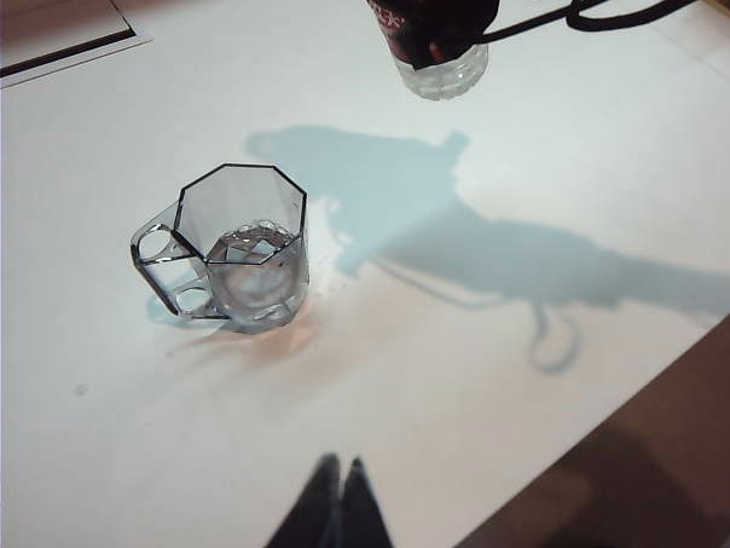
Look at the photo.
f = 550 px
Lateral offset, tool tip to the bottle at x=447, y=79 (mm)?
39 millimeters to the right
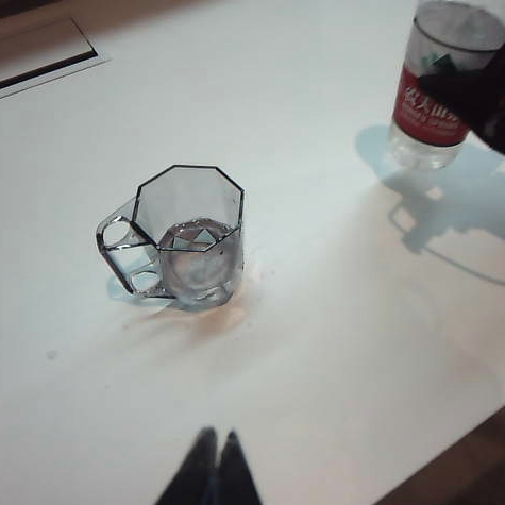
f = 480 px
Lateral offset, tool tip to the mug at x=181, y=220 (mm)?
66 millimeters to the left
